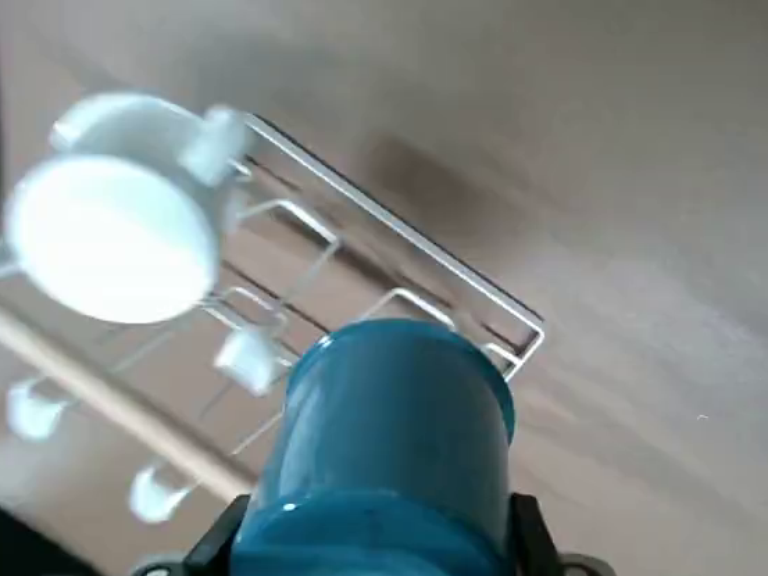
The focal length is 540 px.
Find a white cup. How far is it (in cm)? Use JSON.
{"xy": [113, 226], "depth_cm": 17.6}
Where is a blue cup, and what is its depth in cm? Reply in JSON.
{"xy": [372, 557], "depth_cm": 11.2}
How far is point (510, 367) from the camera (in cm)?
33.2
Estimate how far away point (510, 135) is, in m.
0.28
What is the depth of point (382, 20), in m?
0.27
